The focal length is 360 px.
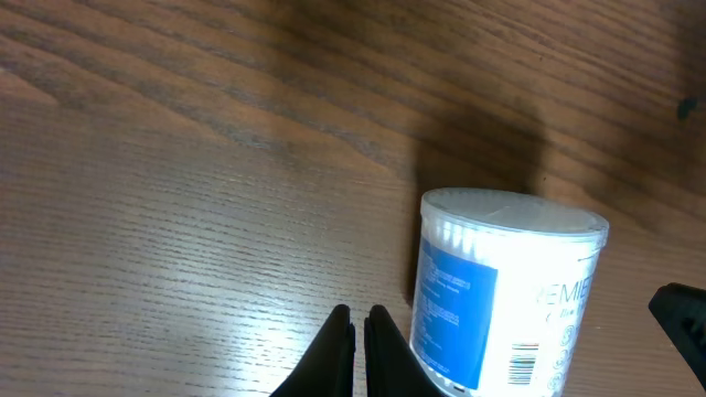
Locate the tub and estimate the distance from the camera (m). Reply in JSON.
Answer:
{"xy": [502, 298], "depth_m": 0.149}

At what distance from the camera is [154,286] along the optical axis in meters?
0.18

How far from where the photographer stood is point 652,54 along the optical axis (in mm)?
211

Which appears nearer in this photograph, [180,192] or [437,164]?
[180,192]

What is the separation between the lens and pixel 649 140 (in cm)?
22.4

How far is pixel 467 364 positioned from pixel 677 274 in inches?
7.99

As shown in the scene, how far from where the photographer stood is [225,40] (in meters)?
0.17

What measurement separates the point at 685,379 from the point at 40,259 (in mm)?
435

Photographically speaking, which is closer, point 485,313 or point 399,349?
point 399,349

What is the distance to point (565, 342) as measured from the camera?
0.521 feet

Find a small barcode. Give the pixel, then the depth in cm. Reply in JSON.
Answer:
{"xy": [527, 364], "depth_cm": 15.4}

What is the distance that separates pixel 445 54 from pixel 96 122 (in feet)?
0.57

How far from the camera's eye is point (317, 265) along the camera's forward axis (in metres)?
0.20

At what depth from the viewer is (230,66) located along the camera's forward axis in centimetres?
16.9

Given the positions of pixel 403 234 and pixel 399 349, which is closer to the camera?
pixel 399 349

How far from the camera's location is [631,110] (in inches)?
8.53

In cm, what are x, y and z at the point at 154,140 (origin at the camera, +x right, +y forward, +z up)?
(-9.5, 16.9, 2.8)

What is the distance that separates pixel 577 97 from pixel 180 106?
0.22m

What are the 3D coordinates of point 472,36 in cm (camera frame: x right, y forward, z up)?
(6.2, 18.8, 8.5)
